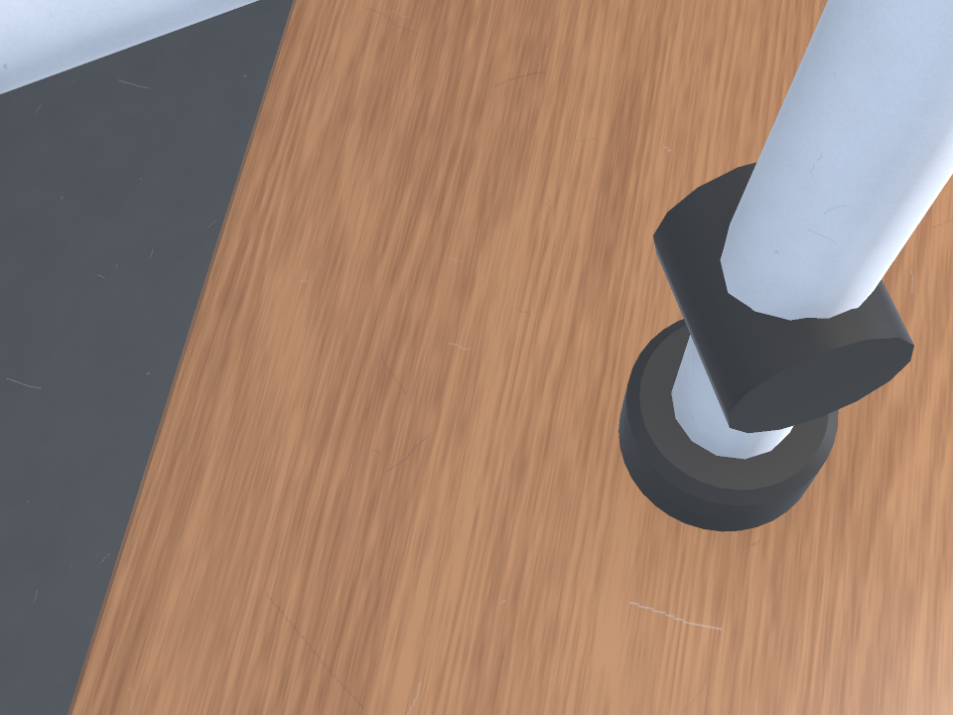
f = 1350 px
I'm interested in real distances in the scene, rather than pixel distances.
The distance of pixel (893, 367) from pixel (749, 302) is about 5cm.
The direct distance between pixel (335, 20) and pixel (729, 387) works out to 27cm.
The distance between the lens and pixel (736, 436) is 42cm.
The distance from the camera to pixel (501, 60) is 55cm.
